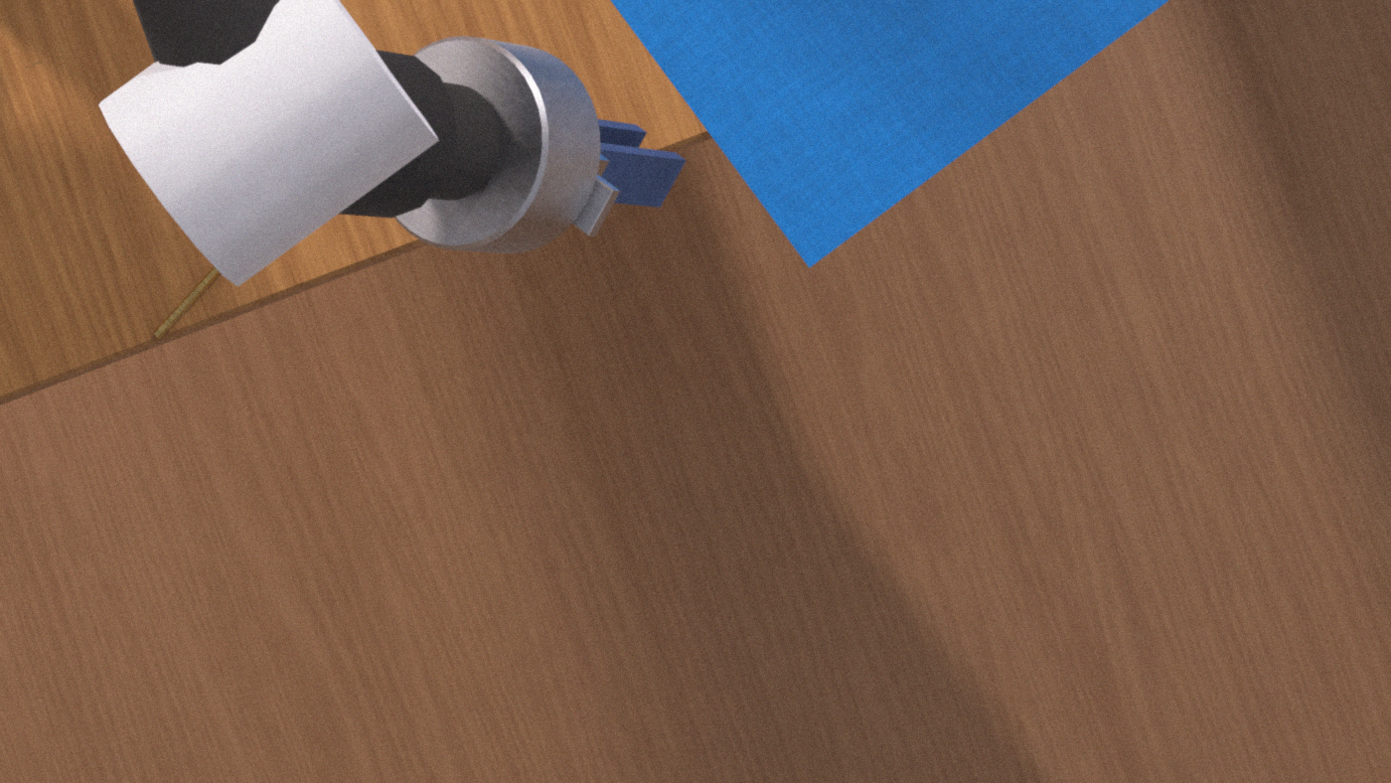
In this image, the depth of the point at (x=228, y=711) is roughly 2.08m.
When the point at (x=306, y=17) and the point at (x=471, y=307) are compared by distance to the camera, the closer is the point at (x=306, y=17).
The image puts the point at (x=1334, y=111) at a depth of 2.08m.
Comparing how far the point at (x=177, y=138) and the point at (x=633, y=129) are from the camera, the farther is the point at (x=633, y=129).
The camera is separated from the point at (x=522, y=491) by 2.08m.
